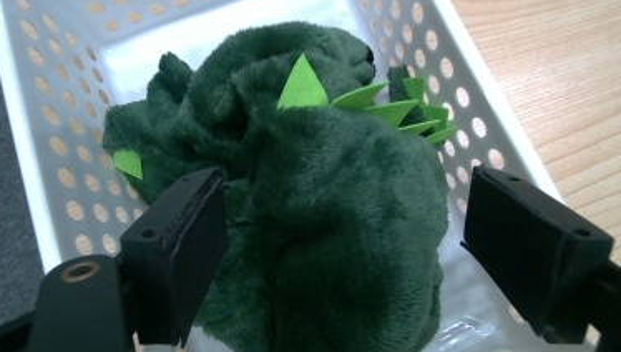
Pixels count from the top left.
Query: From the camera, how far is the white basket at (57, 135)?
Result: 14.5 centimeters
Query: How far is the green plush toy at (331, 220) from where the picture was taken?
Result: 11.1 centimeters
Query: Report the depth value at the spot at (216, 132).
Result: 15.8 centimeters
